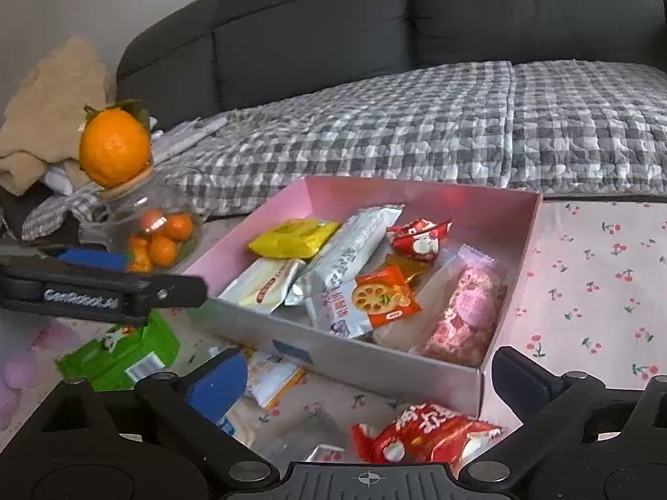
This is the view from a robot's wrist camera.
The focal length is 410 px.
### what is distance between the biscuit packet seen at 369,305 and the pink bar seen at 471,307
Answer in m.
0.068 meters

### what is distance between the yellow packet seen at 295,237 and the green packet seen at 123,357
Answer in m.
0.181 meters

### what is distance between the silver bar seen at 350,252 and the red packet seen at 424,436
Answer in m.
0.181 meters

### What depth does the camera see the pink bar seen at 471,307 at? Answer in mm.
242 millimeters

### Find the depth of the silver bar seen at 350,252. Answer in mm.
331 millimeters

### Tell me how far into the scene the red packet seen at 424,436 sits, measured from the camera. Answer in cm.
17.9 centimeters

